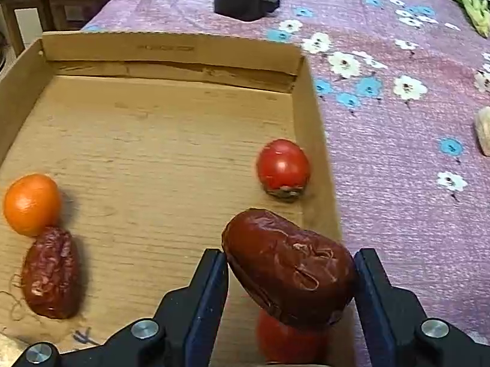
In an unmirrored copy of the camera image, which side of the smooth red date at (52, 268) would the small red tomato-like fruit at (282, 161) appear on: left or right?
Right
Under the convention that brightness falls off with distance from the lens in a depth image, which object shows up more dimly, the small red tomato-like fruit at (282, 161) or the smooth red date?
The small red tomato-like fruit
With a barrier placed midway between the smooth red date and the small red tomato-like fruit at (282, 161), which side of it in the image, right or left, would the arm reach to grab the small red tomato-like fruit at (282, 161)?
Right
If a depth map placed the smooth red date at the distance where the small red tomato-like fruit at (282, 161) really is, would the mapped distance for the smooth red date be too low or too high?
Too high
